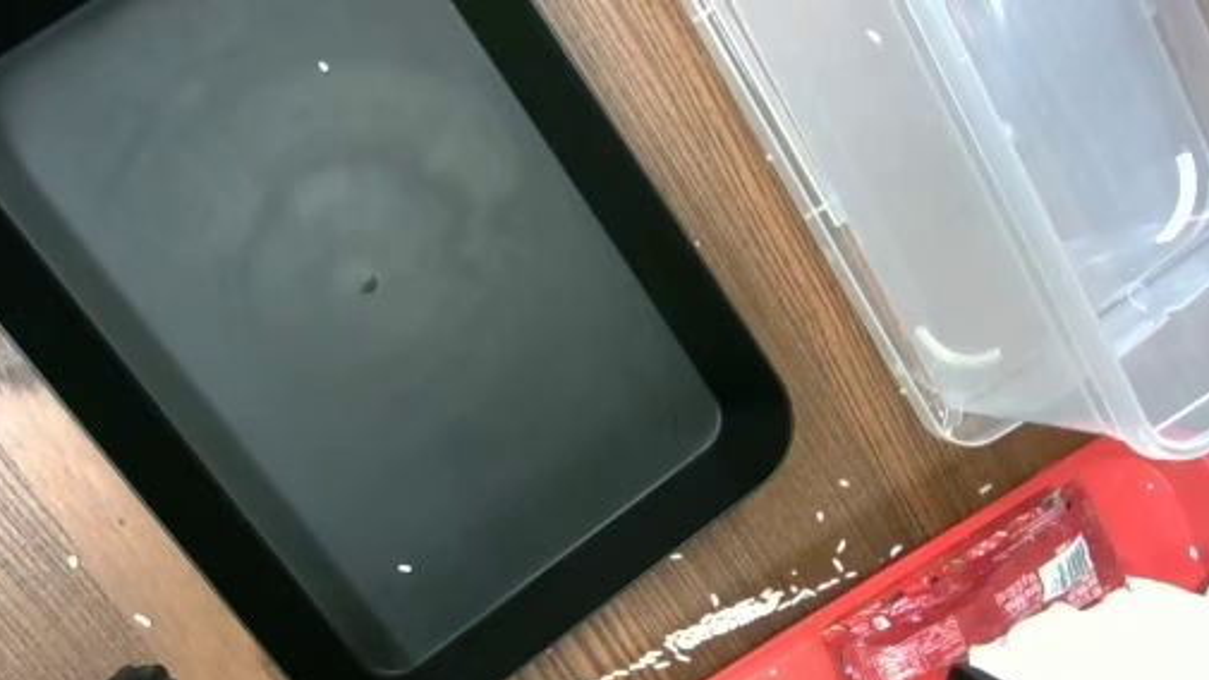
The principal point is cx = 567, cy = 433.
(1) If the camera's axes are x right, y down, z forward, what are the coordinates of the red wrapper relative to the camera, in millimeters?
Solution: (196, 53, 320)
